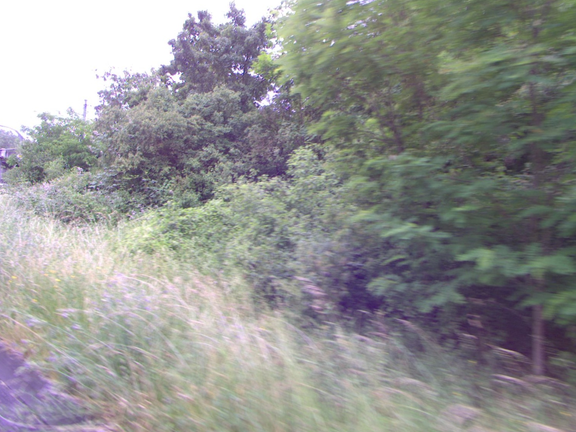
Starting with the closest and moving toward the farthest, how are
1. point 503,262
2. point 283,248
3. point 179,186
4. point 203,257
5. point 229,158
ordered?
point 503,262 < point 283,248 < point 203,257 < point 179,186 < point 229,158

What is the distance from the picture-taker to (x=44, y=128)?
2628 centimetres

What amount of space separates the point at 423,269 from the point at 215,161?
32.0ft

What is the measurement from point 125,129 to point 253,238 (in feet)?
28.9

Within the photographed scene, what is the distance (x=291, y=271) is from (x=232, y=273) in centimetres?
87

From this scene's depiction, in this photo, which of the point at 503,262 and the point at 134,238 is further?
the point at 134,238

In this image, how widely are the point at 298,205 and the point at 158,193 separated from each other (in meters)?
5.62

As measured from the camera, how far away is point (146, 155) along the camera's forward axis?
500 inches

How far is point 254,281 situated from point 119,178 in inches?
379

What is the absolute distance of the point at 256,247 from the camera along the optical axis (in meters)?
6.07

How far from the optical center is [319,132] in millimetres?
5073

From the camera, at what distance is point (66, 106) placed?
26113 millimetres

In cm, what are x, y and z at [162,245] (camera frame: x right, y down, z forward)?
(-212, 48, 634)

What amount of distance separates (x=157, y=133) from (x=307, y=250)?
9.04 meters

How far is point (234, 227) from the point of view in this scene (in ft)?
26.8

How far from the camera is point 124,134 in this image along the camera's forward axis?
492 inches

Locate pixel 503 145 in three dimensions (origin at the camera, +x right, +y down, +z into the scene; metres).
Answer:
(1.77, -0.55, 3.16)

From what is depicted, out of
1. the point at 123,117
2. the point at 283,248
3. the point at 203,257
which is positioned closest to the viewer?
the point at 283,248

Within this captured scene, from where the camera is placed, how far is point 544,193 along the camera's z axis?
3617 millimetres

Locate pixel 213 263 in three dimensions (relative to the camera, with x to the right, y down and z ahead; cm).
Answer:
(-104, 64, 525)

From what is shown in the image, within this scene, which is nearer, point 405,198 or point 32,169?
point 405,198

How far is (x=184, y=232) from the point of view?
7009mm

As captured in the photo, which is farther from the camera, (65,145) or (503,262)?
(65,145)
